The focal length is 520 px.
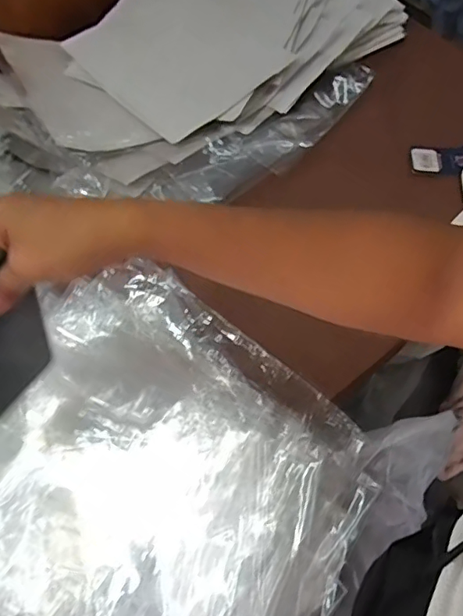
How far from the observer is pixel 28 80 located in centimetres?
68.7

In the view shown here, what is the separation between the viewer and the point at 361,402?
0.77 metres

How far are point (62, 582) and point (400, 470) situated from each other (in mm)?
325

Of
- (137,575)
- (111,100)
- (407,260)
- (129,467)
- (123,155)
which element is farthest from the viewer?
(111,100)

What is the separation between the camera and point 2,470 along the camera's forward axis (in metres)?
0.49

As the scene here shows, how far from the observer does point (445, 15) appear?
1.69m

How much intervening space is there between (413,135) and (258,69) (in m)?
0.22

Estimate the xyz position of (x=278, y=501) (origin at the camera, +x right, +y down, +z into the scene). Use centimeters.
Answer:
(4.2, 17.2, 44.4)

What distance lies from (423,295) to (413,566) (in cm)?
19.8

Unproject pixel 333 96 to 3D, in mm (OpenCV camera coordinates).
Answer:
(141, -287, 718)

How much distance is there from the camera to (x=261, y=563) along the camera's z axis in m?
0.42

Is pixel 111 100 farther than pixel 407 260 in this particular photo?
Yes

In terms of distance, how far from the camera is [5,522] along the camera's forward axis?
1.499 feet

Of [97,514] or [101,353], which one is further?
[101,353]

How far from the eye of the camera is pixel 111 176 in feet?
2.06

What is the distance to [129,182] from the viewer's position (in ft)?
2.06

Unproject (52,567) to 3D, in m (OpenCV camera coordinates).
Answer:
(-0.149, 0.220, 0.439)

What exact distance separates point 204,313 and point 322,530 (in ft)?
0.82

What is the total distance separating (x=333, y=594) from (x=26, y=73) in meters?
0.69

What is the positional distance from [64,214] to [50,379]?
24.1 cm

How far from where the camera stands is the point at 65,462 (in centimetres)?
49.5

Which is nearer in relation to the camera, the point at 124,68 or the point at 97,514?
the point at 97,514

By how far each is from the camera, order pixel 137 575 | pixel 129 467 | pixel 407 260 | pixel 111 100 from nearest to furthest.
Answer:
pixel 407 260 → pixel 137 575 → pixel 129 467 → pixel 111 100
